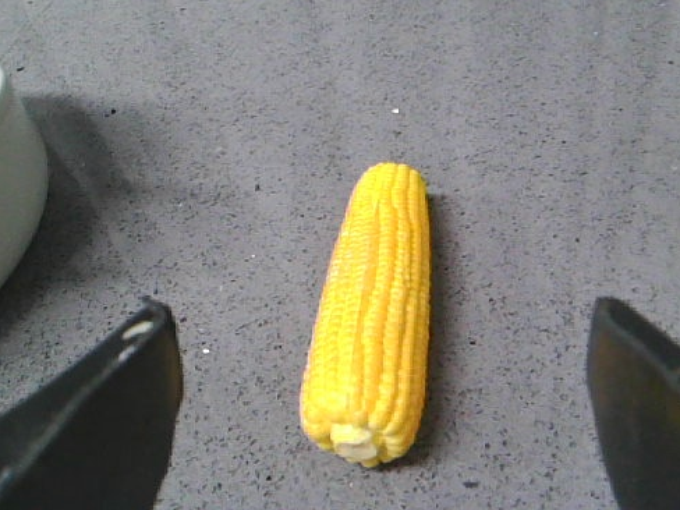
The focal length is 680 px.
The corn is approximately 4.9 centimetres in width.
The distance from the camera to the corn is 26.7 centimetres.
